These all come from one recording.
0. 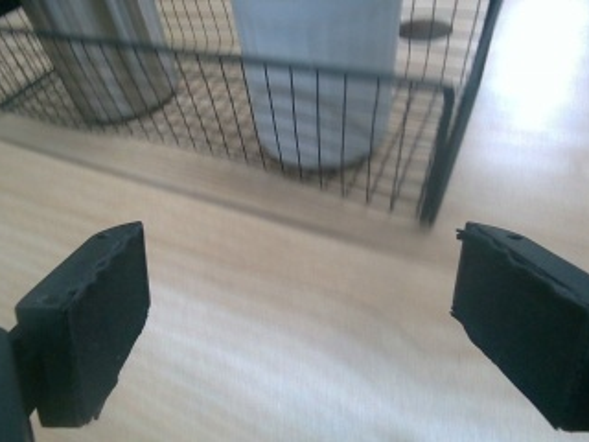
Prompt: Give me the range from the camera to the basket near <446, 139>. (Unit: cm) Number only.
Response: 16.9

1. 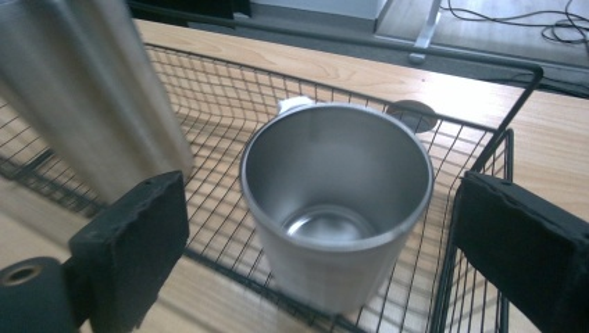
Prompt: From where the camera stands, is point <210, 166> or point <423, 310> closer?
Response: point <423, 310>

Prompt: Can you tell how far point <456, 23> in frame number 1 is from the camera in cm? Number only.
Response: 171.6

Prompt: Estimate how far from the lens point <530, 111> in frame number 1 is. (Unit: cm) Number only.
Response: 30.1

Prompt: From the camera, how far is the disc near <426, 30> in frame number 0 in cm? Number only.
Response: 35.9

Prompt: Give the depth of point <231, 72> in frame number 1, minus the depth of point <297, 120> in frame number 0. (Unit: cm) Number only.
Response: 15.6

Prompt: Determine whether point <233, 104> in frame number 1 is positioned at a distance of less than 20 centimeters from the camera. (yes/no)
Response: No.

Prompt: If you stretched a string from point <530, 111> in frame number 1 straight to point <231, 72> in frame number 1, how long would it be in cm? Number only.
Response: 32.8

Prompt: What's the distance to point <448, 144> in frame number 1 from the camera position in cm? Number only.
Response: 27.8

